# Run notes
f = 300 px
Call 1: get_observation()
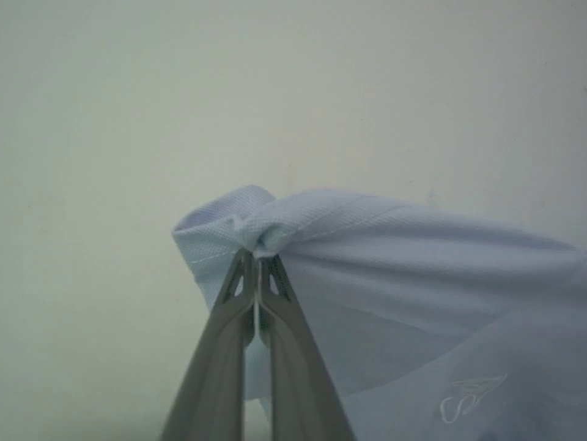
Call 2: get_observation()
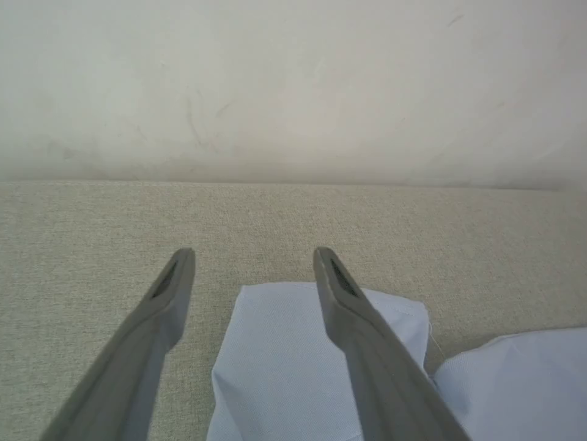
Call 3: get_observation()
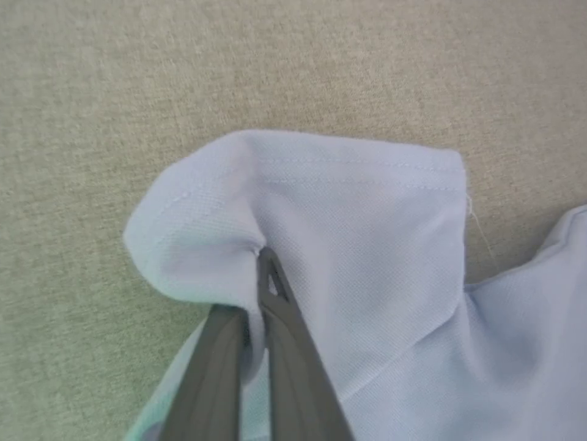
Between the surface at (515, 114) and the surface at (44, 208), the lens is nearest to the surface at (44, 208).
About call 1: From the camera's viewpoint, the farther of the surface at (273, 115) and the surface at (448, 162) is the surface at (448, 162).
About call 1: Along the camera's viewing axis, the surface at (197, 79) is 0.304 metres out.
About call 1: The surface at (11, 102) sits 0.237 metres from the camera.
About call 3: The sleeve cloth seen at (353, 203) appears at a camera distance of 0.132 metres.
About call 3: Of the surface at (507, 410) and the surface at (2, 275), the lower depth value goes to the surface at (2, 275).
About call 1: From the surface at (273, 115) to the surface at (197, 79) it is 0.089 metres.
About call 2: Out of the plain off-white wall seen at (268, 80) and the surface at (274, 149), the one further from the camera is the surface at (274, 149).
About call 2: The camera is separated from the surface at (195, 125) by 0.350 metres.
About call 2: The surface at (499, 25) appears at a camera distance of 0.285 metres.
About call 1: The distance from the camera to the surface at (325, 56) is 0.347 metres.
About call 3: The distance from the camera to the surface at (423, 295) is 0.134 metres.
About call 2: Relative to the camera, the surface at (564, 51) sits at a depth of 0.327 metres.
